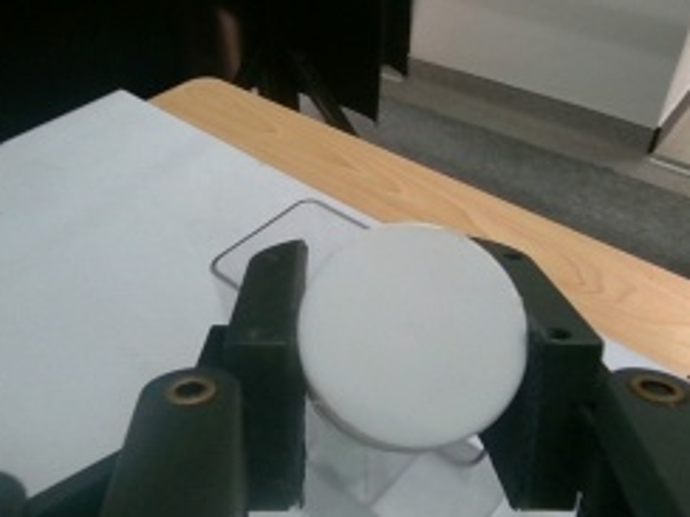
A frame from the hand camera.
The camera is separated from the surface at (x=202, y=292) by 0.381 metres.
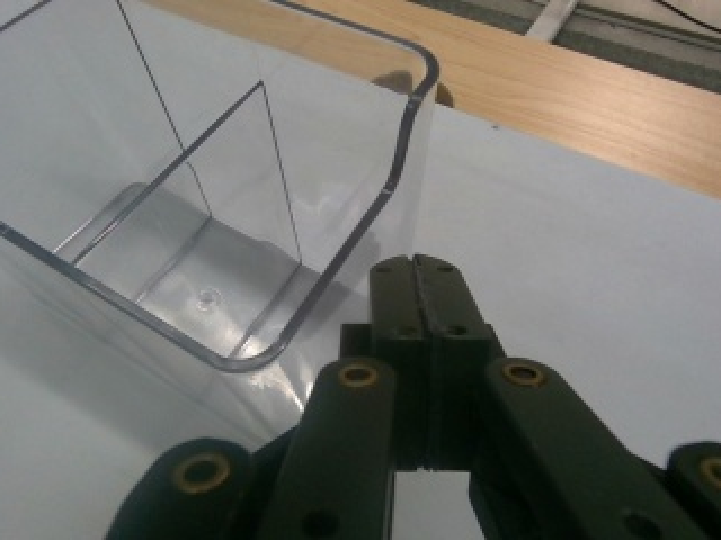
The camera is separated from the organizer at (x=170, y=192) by 0.199 metres.
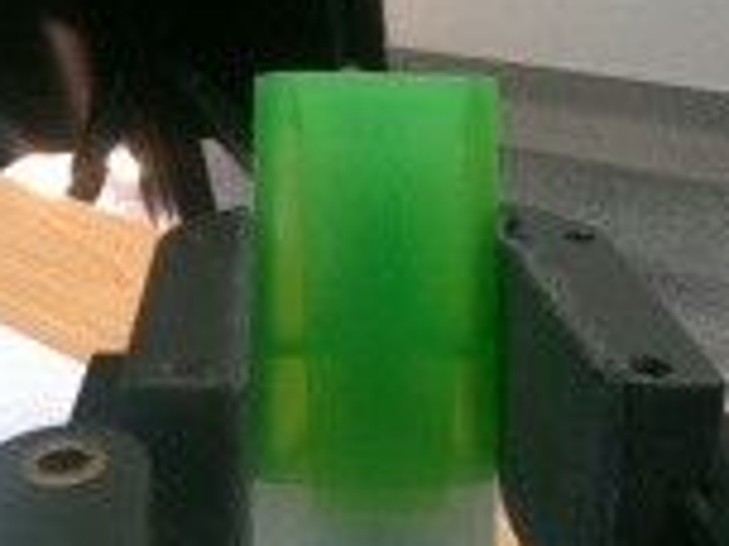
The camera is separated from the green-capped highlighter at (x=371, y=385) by 0.094 metres.
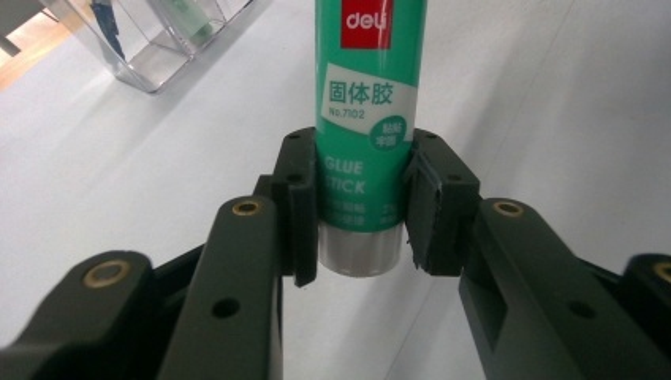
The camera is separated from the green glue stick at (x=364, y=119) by 0.090 metres.
